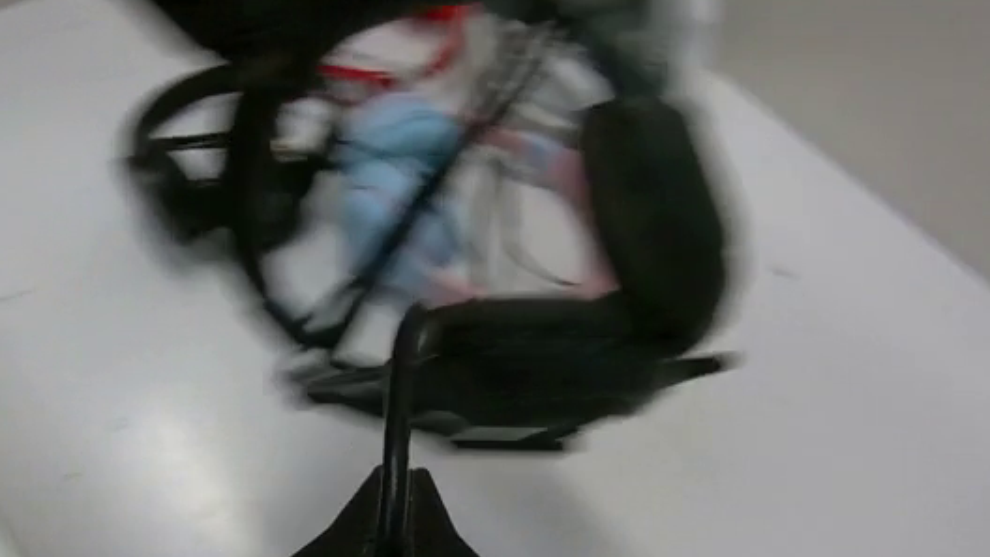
Q: Should someone who says the padded ear cup located at (657,212) appears left of the gripper in the wrist camera view be corrected?
A: yes
Q: If this image is rotated 90 degrees clockwise, would the padded ear cup located at (657,212) end up above or below the gripper?
A: below
